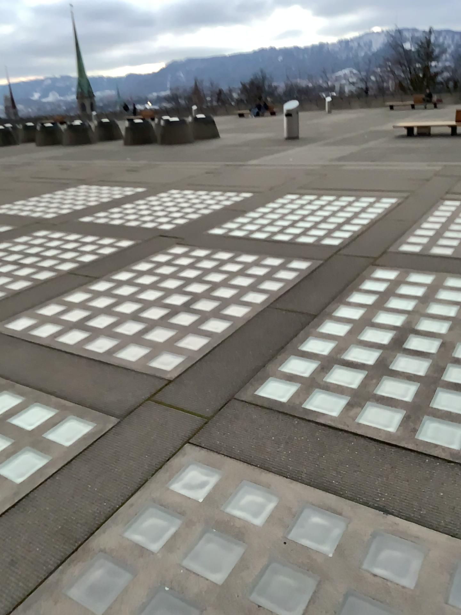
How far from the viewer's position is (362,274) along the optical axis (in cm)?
417

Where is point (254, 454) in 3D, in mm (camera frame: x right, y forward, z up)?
(108, 2219, -664)

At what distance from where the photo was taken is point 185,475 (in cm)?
213

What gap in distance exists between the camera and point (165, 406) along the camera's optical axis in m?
2.62

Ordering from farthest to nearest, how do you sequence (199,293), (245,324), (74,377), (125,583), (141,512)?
(199,293)
(245,324)
(74,377)
(141,512)
(125,583)

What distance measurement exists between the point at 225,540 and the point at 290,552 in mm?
233

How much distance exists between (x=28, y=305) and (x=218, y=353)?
1828 millimetres

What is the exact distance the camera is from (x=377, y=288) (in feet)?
12.7

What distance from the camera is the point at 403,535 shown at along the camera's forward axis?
1.78 metres

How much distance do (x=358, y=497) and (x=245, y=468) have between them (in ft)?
1.53

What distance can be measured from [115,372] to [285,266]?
204cm

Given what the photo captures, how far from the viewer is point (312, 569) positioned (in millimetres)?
1675

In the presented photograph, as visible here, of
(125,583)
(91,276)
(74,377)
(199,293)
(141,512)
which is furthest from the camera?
(91,276)

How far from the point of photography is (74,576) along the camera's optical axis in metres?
1.72

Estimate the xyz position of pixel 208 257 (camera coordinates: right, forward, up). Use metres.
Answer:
(-0.20, 4.92, 0.42)

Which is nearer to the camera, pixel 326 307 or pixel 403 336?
pixel 403 336

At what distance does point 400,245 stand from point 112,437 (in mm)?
3398

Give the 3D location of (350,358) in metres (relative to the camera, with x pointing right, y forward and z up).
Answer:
(0.70, 2.95, -0.33)

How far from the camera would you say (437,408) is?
2424mm

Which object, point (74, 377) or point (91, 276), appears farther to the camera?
point (91, 276)

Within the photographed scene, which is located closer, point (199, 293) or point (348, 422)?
point (348, 422)

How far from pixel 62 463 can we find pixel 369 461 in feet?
4.33

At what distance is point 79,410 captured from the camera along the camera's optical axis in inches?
104
